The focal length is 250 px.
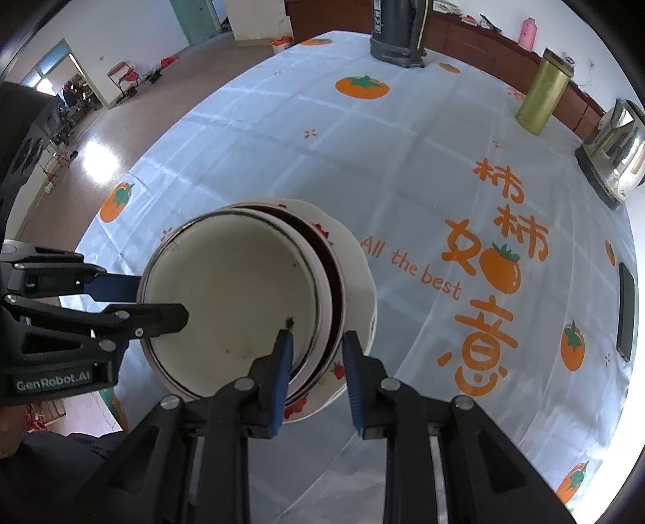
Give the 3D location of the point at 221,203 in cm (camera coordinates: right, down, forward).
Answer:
(-10.7, -8.2, 26.0)

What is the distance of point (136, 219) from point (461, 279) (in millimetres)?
407

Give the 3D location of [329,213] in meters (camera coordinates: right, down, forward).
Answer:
(0.013, -0.062, 0.238)

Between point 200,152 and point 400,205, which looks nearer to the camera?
point 400,205

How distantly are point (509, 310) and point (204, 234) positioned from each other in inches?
10.51

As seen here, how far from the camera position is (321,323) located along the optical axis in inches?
4.56

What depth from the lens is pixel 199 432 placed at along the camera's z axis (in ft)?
0.20

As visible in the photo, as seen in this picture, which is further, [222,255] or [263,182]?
[263,182]

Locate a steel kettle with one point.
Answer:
[612,157]

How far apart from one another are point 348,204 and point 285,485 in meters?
0.28

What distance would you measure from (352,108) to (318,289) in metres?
0.31

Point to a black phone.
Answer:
(624, 310)

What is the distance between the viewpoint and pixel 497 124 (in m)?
0.27

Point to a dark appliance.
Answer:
[398, 32]

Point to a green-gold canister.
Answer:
(544, 93)

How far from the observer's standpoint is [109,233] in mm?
280

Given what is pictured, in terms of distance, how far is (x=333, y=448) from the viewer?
0.17 metres

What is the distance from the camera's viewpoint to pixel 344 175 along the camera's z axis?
9.93 inches

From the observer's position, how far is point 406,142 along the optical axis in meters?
0.26

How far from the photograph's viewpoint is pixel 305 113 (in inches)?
11.81

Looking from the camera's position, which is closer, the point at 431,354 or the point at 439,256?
the point at 431,354
